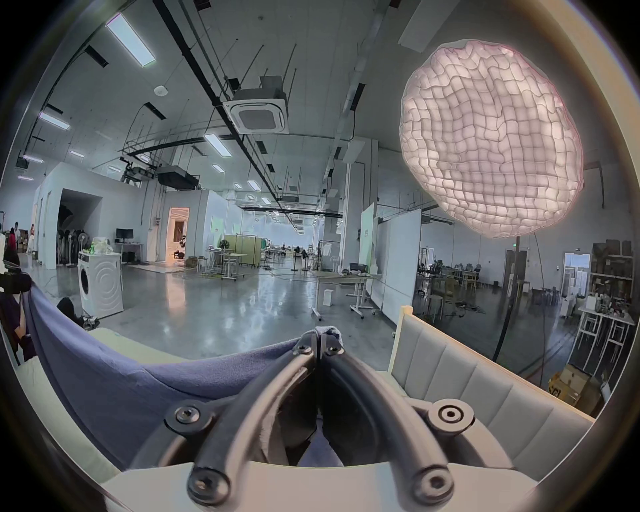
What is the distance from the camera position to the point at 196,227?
6.004 m

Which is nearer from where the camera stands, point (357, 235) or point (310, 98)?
point (310, 98)

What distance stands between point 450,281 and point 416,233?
2.569 metres

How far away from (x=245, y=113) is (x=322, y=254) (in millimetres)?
5262

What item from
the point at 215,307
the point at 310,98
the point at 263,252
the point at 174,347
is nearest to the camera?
the point at 174,347

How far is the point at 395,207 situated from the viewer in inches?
279.55

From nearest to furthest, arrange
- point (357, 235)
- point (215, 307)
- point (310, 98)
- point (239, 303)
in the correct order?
point (215, 307) → point (239, 303) → point (310, 98) → point (357, 235)

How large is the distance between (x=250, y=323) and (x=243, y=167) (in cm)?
625.3

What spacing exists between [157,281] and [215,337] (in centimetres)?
331.3

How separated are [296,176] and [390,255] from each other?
5835 mm

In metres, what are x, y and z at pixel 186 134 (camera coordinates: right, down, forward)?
(-4.162, -3.776, 4.086)

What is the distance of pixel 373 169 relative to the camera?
227.99 inches

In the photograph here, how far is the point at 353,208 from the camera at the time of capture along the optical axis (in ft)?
19.134

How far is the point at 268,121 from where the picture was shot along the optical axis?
2.655 meters

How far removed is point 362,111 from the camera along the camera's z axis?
13.548 feet

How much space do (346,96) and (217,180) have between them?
572.2 cm

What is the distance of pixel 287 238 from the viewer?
7.065 metres

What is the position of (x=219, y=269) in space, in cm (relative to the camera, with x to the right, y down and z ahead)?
(-347.9, 45.6, 591.8)

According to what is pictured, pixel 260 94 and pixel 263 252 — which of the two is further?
pixel 263 252

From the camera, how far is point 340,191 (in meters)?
6.879

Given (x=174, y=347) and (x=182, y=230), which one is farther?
(x=182, y=230)

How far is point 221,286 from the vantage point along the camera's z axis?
4329mm

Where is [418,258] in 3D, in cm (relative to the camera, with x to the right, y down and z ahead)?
(130.0, 3.4, 229.6)
